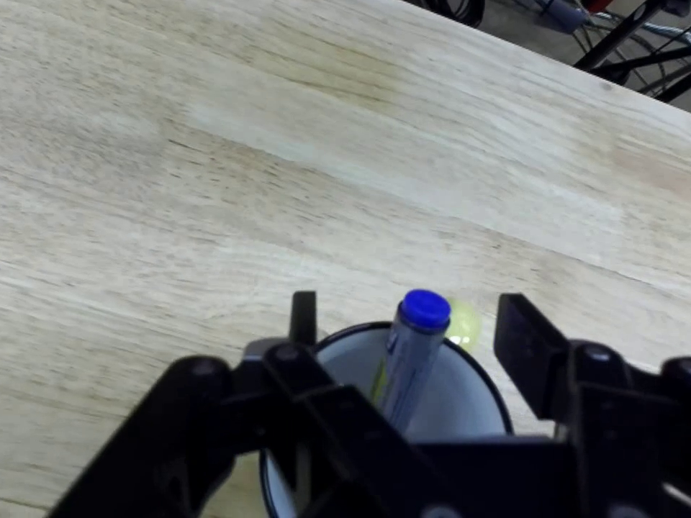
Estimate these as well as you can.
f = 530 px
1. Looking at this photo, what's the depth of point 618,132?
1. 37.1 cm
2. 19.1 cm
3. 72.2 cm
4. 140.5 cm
1.
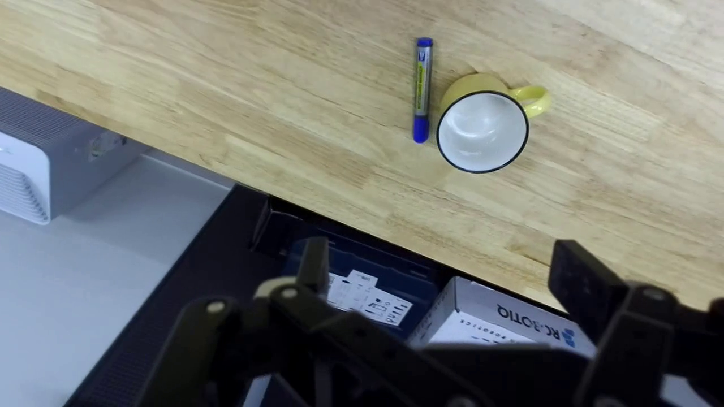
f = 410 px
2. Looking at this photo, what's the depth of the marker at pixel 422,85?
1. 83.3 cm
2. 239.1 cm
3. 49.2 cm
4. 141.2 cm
3.
